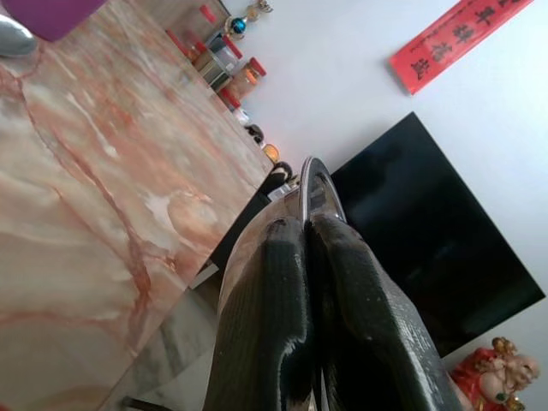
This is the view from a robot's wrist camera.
Prompt: The spot at pixel (89,210) is how far from the camera (cm)?
Response: Roughly 23.2 centimeters.

Prompt: Nearer to camera: the spot at pixel (170,84), or the spot at pixel (84,388)?
Response: The spot at pixel (84,388) is nearer.

Prompt: Check: the spot at pixel (187,260) nearer than 50 centimeters to camera? Yes or no?
Response: Yes.

Prompt: At what distance from the camera does the spot at pixel (52,122) appear (cm)?
Response: Close to 26.0 centimeters.

Prompt: Please estimate how far the spot at pixel (62,54) lies from the spot at pixel (52,122). Measure in cm.
Response: The distance is about 13.2 centimeters.

Prompt: Let me know the depth of the spot at pixel (62,54). Measure in cm.
Response: Its depth is about 34.3 centimeters.

Prompt: From the camera, how far is the spot at pixel (131,204) (cm)?
Response: Around 27.5 centimeters.

